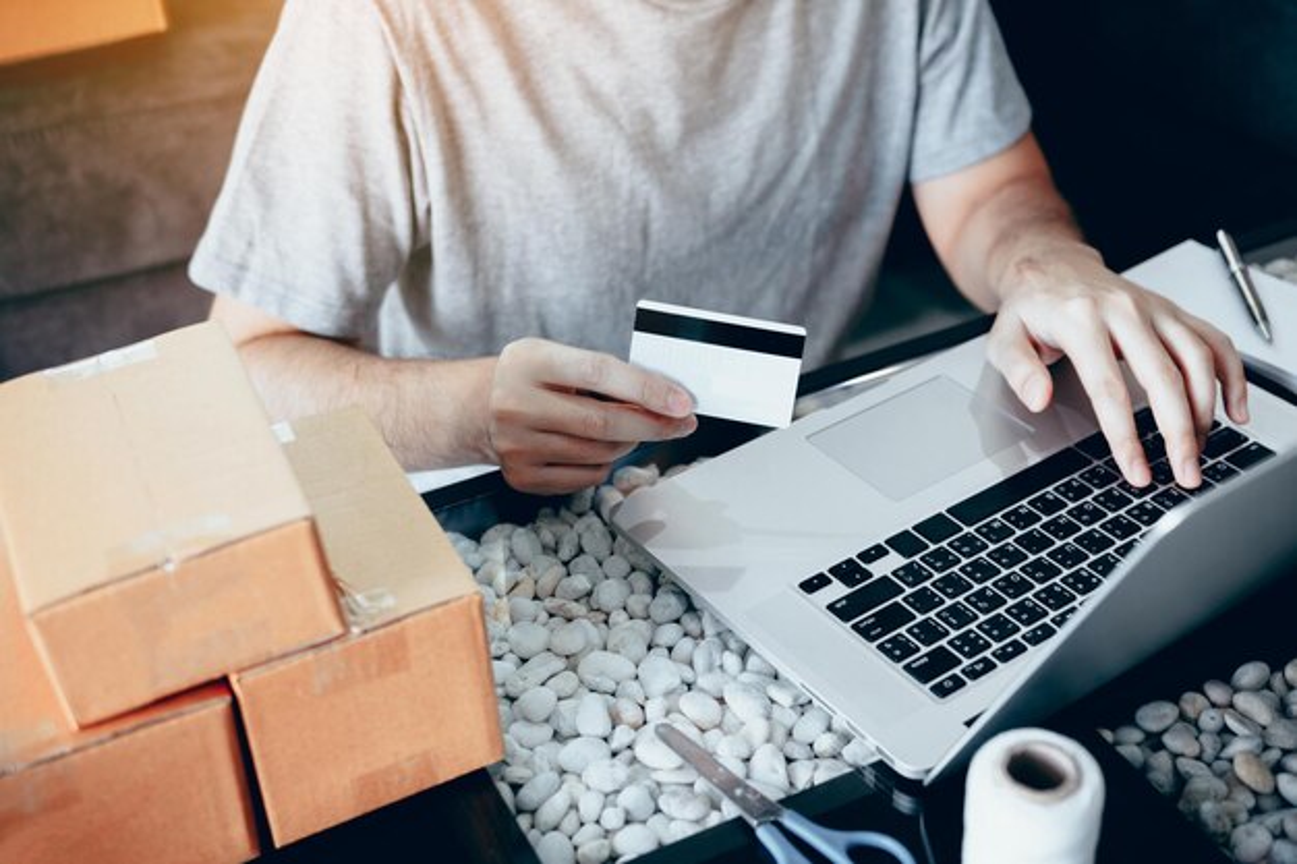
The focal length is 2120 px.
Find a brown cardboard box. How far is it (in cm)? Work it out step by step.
Pixel: (388, 655)
Endpoints: (359, 813), (363, 415)
Span in the image = √((363 - 359)² + (813 - 415)²) = 398 px
Physical span ≈ 17.6 cm
Distance from the camera = focal length · physical span / span in the image = 2120 · 17.6 / 398 = 93.7 cm
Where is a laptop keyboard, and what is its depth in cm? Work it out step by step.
Pixel: (1012, 558)
Endpoints: (858, 637), (1248, 438)
Span in the image = √((1248 - 858)² + (637 - 438)²) = 438 px
Physical span ≈ 21.8 cm
Distance from the camera = focal length · physical span / span in the image = 2120 · 21.8 / 438 = 105.5 cm
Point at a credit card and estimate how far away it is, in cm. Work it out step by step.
Pixel: (722, 359)
Endpoints: (635, 326), (796, 388)
Span in the image = √((796 - 635)² + (388 - 326)²) = 173 px
Physical span ≈ 8.9 cm
Distance from the camera = focal length · physical span / span in the image = 2120 · 8.9 / 173 = 109.1 cm
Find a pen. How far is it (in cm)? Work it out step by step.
Pixel: (1244, 282)
Endpoints: (1219, 231), (1271, 340)
Span in the image = √((1271 - 1219)² + (340 - 231)²) = 121 px
Physical span ≈ 7.3 cm
Distance from the camera = focal length · physical span / span in the image = 2120 · 7.3 / 121 = 127.9 cm
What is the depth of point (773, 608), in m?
1.039
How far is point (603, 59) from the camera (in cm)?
138.7
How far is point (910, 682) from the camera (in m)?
0.990
